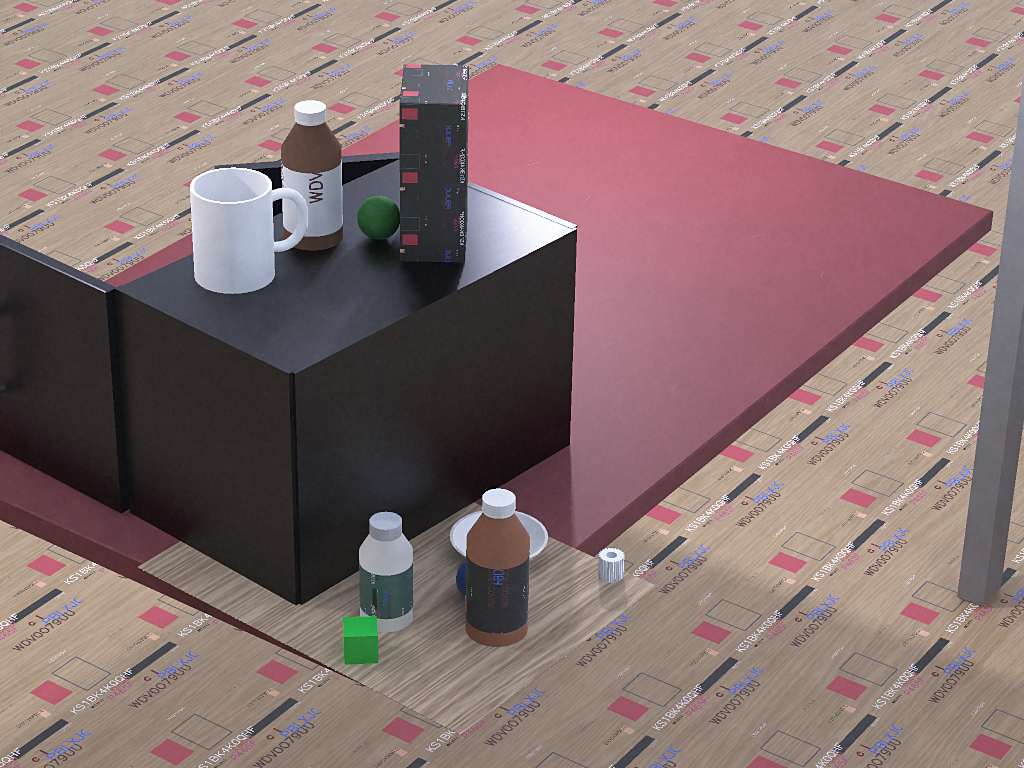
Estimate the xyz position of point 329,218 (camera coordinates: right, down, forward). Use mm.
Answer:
(-177, -160, 2512)

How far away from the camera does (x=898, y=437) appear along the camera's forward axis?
13.994ft

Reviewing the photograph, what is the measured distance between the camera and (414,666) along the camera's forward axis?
2.365 metres

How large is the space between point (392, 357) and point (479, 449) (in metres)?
0.200

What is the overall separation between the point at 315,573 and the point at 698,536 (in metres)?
1.630

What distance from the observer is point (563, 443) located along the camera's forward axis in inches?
105.94

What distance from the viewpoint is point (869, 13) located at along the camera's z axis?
584.2 centimetres

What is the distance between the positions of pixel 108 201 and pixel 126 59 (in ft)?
2.237

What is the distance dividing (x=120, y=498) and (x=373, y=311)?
1.131 ft

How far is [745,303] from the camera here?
117.10 inches

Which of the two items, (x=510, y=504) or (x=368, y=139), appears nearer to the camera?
(x=510, y=504)

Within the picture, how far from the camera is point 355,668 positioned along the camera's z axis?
236.1cm

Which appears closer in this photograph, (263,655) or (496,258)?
(496,258)

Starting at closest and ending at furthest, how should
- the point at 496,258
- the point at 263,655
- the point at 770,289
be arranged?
1. the point at 496,258
2. the point at 770,289
3. the point at 263,655

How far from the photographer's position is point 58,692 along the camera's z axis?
3.635 metres

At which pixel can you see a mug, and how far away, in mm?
(238,229), 2411 mm

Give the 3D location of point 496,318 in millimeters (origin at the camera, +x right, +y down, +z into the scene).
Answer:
(-15, -64, 2522)

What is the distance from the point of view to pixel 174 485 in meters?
2.505
